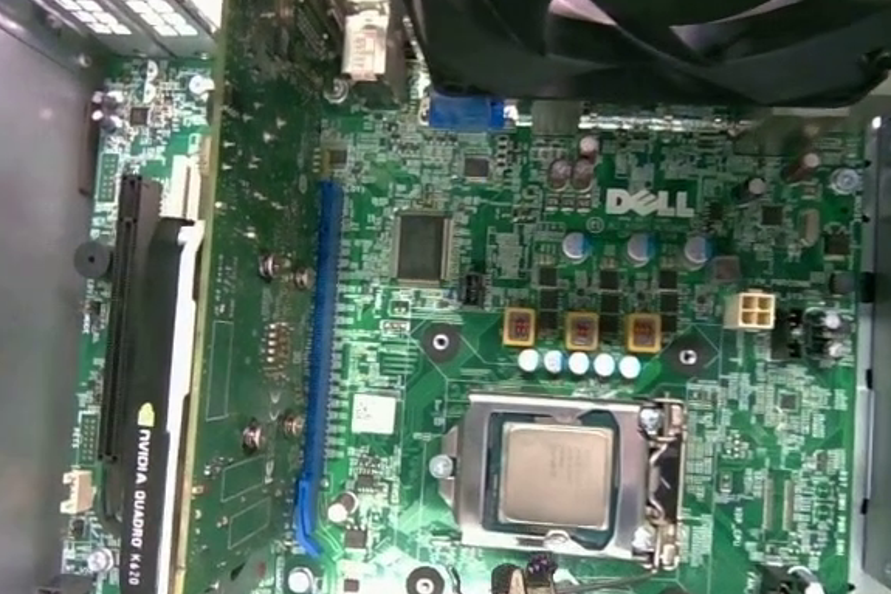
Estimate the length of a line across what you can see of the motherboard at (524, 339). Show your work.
Real span ≈ 24.2 cm
Edge pixels: (84, 322), (855, 353)
Span in pixels = √((855 − 84)² + (353 − 322)²) = 772 px
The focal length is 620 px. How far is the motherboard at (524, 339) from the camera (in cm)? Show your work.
Depth = focal length × real span ÷ span in pixels = 620 × 24.2 ÷ 772 = 19.4 cm
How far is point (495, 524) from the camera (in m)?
0.183
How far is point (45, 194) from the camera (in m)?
0.191
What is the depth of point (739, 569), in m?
0.181
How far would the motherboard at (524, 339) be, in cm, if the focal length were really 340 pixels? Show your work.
Depth = focal length × real span ÷ span in pixels = 340 × 24.2 ÷ 772 = 10.7 cm
